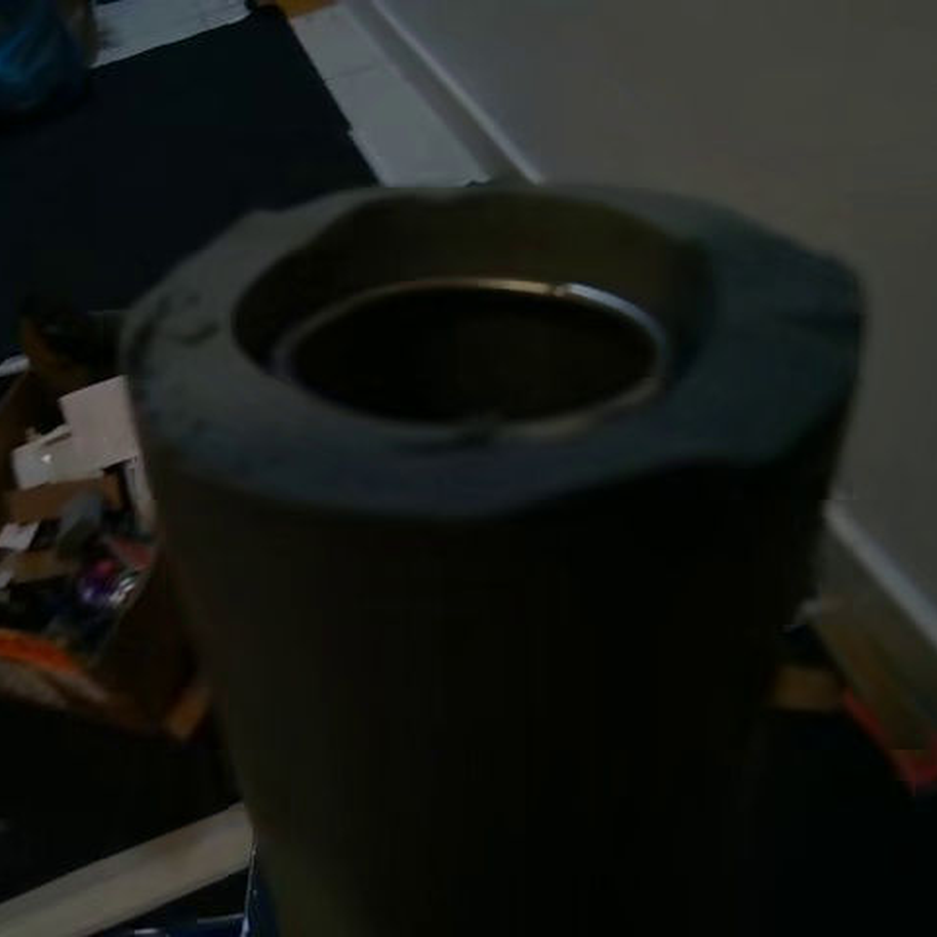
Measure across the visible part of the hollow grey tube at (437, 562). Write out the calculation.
Physical span ~ 5.6 cm
Opposite edges: (173, 564), (808, 560)
Span in the image = sqrt((808 - 173)**2 + (564 - 560)**2) = 635 px
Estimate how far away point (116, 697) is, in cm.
80.6
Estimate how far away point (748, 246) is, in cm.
7.7
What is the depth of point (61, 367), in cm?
97.1
